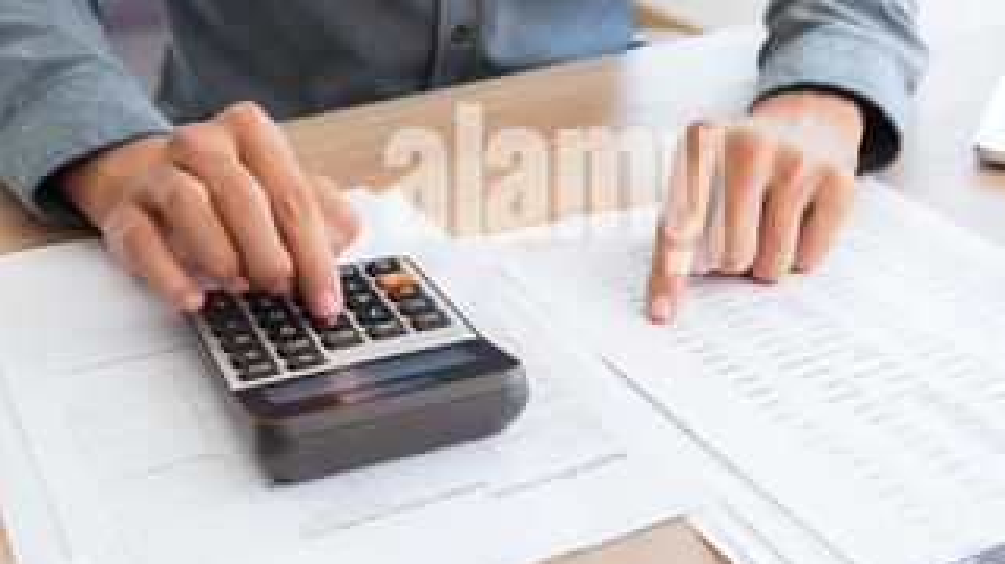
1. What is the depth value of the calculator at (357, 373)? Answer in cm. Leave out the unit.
72.2
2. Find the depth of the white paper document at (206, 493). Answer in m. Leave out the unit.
0.691
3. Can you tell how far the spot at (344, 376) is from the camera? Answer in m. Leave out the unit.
0.720
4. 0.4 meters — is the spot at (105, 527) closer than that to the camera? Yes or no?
no
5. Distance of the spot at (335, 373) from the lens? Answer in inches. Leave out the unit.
28.4
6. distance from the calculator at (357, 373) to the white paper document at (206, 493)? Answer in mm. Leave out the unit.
71
